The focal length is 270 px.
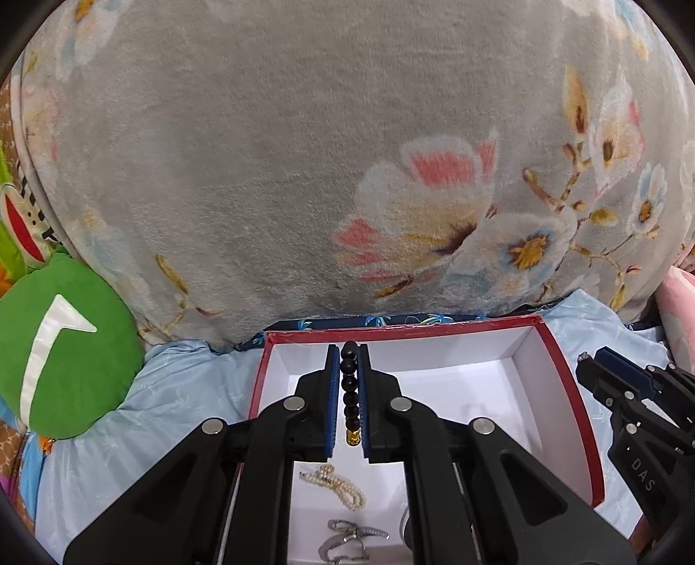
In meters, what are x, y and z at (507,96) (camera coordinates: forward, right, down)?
(0.169, 0.146, -0.170)

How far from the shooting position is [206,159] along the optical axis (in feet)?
0.68

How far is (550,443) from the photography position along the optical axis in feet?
0.67

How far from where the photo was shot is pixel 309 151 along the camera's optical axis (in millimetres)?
211

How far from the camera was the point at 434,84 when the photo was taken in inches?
6.59

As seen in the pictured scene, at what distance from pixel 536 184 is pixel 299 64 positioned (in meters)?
0.27

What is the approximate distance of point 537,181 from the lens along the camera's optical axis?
0.23m

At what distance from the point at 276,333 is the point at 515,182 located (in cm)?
31.2

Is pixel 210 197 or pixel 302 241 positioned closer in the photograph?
pixel 210 197

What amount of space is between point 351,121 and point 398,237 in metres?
0.13

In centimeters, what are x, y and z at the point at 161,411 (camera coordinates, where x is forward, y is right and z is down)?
(28.4, -26.9, 18.7)

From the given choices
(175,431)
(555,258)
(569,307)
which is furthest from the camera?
(569,307)

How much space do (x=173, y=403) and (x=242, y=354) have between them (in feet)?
0.44

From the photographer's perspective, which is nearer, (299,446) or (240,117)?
(299,446)

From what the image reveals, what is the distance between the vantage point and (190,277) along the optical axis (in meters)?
0.30

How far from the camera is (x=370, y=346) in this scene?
0.29 metres

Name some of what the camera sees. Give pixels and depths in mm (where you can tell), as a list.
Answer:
- big grey floral blanket (304,151): 211 mm
- dark bead bracelet (350,386)
- red box (573,392)
- pink cloth (678,304)
- green cushion (65,348)
- silver clip (348,539)

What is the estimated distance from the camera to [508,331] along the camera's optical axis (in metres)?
0.28
